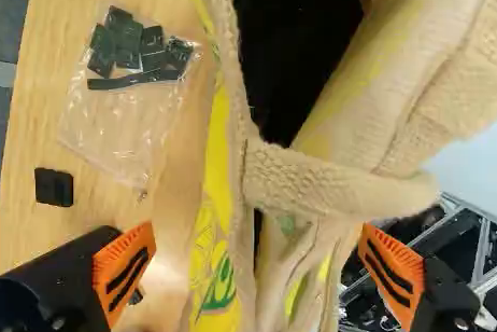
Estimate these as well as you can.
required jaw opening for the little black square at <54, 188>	2.5 in
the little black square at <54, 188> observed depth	16.7 in
